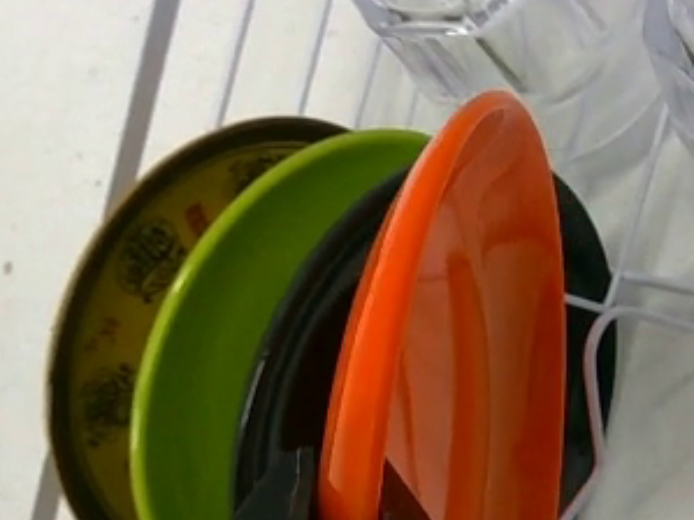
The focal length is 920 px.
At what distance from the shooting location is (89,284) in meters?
0.237

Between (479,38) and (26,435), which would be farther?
(26,435)

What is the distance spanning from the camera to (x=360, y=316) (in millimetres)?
131

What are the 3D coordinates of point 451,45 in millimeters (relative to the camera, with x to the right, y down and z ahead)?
(26, -54, 236)

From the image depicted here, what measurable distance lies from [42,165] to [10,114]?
0.040 m

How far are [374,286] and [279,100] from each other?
0.880 feet

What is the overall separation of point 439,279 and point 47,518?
1.003 feet

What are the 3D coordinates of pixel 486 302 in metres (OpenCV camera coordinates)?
(0.031, 0.010, 0.206)

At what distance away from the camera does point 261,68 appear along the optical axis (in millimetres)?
396

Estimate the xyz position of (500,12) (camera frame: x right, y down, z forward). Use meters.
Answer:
(0.037, -0.059, 0.226)

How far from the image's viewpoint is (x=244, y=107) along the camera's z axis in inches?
15.67

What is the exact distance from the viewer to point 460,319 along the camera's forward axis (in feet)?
0.658

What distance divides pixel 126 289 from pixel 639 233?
0.166 metres

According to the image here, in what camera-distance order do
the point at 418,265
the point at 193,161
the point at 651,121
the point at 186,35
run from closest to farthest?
the point at 418,265 → the point at 193,161 → the point at 651,121 → the point at 186,35

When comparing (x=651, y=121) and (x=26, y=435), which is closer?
(x=651, y=121)

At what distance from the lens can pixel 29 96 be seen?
18.53 inches

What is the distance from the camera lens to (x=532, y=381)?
220mm

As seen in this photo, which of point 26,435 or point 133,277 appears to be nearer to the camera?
point 133,277

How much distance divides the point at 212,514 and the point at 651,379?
150mm

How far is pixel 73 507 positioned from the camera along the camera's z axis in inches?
9.38

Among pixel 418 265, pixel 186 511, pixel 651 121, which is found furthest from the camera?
pixel 651 121

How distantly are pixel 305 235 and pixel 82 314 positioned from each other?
0.204ft

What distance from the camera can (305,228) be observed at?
233mm
